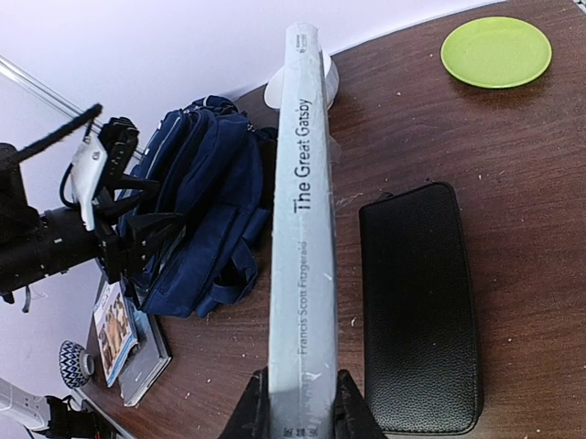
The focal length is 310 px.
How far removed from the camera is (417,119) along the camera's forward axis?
351mm

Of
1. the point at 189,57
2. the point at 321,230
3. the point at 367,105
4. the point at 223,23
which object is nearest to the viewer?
the point at 321,230

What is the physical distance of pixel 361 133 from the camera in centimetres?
39.4

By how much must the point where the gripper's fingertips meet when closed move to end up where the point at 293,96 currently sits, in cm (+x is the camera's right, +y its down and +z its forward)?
(-0.3, -10.7, 3.5)

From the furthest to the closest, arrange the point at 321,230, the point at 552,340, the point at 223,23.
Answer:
the point at 223,23 > the point at 552,340 > the point at 321,230

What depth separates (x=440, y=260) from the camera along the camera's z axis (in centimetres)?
23.7

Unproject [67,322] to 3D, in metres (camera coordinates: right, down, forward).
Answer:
(-0.612, 0.278, 0.635)

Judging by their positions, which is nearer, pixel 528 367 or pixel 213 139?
pixel 528 367

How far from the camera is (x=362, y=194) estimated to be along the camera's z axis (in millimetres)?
353

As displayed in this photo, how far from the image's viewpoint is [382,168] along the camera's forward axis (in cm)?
35.1

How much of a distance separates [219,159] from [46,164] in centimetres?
65.7

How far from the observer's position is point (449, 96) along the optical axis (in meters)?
0.335

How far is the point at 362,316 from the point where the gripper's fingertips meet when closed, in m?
0.214

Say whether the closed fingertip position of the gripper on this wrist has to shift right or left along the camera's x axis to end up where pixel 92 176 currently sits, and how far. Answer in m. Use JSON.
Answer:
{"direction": "left", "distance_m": 0.166}

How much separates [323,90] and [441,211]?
17.3 cm

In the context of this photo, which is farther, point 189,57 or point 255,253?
point 189,57

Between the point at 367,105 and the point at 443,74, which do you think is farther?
the point at 367,105

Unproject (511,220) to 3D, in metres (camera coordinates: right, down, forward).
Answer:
(0.199, 0.003, 0.242)

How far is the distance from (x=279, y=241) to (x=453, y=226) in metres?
0.199

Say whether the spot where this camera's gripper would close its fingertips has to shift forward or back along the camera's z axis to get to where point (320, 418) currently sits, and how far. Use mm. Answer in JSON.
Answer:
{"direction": "back", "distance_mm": 21}

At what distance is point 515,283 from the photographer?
219 mm

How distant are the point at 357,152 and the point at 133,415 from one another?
0.572 metres

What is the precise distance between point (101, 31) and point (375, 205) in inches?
26.49

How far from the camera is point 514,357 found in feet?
0.639

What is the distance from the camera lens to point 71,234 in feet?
0.728

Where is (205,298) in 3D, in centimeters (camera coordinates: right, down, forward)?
(-12.0, 10.6, 38.4)

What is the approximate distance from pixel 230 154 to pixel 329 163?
31.1 cm
